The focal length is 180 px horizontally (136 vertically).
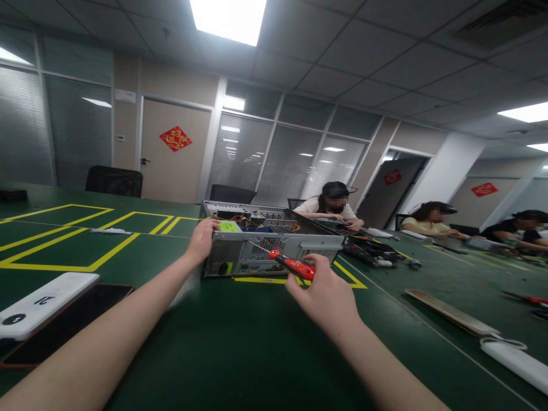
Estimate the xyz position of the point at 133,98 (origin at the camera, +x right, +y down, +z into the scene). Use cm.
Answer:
(-182.2, -185.9, 221.2)

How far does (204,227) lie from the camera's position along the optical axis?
388mm

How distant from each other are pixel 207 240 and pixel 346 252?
628 mm

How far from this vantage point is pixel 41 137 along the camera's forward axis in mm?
1915

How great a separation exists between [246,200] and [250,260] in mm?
1327

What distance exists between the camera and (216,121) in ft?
8.604

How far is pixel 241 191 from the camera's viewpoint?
1.759 m

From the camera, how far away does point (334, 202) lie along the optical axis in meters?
1.487

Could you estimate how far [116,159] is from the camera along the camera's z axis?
93.62 inches

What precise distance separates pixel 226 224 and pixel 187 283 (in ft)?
0.718

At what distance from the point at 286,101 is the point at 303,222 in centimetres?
305.5

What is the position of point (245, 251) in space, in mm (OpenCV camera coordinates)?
(-73, 157, 447)

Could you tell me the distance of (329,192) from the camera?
1448 millimetres

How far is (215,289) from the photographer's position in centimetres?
42.7

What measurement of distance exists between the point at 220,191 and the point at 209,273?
4.488 feet

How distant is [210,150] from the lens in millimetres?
2748

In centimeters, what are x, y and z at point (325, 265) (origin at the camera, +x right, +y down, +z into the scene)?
(7.4, 11.7, 26.9)

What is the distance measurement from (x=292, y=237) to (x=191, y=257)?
265 mm
